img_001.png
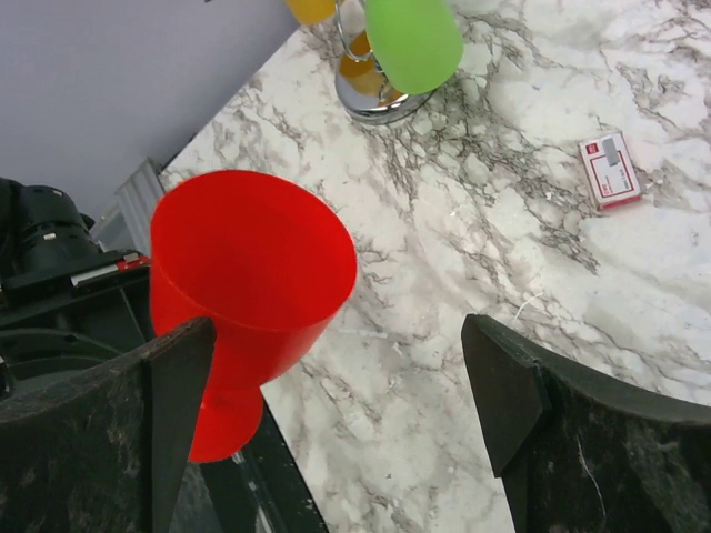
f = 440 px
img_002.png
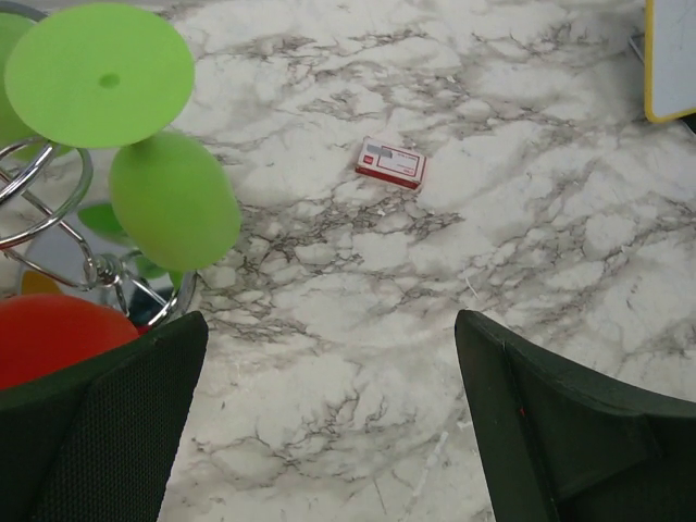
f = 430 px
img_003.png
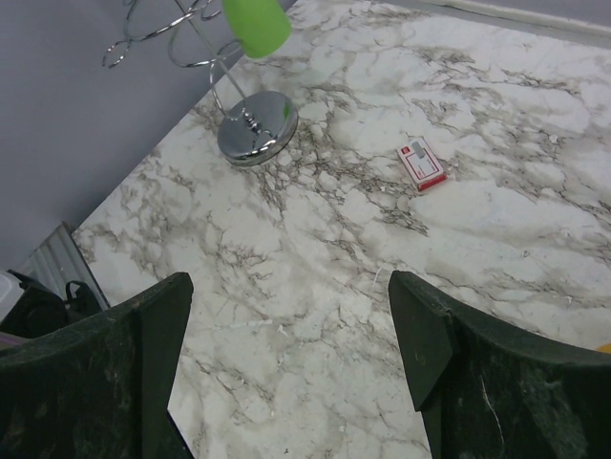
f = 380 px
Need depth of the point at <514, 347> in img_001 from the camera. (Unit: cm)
10.7
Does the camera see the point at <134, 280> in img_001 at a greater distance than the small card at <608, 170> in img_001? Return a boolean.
False
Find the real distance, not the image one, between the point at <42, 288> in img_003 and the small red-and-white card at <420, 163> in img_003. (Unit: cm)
51.4
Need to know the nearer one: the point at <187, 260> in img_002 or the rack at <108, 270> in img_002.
point at <187, 260> in img_002
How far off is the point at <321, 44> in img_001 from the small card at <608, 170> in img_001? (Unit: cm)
43.3
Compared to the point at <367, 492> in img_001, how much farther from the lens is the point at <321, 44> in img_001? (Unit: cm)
17.7
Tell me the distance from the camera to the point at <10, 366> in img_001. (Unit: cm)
27.7
